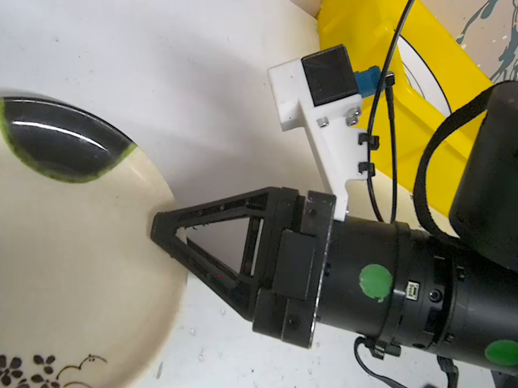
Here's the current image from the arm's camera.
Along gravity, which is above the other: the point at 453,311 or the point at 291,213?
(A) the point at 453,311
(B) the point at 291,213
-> A
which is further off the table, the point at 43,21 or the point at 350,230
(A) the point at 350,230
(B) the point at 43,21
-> A
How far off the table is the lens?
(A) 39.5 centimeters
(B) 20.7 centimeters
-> B
